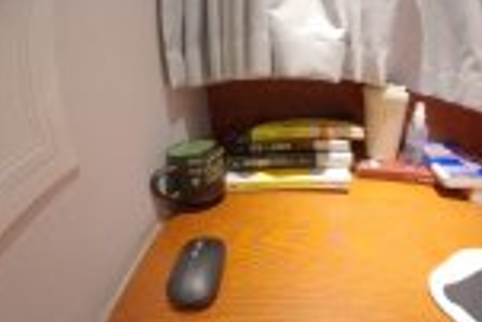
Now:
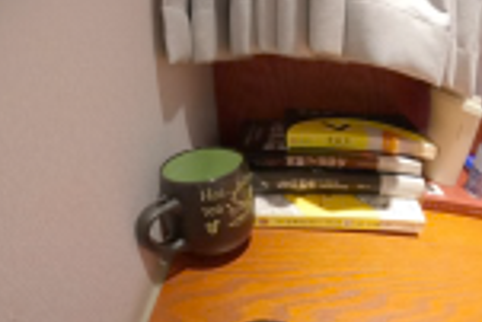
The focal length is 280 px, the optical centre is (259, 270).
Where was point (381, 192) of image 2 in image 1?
[317, 164]
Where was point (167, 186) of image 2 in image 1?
[170, 160]
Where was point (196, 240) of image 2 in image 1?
[186, 192]
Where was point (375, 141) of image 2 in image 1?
[313, 131]
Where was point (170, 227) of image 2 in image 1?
[171, 185]
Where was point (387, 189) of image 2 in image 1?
[322, 162]
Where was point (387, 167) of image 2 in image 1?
[321, 146]
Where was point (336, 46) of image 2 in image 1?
[265, 70]
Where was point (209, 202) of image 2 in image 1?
[193, 166]
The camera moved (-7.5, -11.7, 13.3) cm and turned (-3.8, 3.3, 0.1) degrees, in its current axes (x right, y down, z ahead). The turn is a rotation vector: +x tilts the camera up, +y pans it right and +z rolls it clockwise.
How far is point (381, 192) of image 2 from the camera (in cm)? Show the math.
Match in image 1: (317, 164)
Lens distortion: too large to triangulate
Depth ≈ 31.1 cm
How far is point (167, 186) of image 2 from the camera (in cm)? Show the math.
Match in image 1: (170, 160)
Lens distortion: too large to triangulate
Depth ≈ 22.5 cm
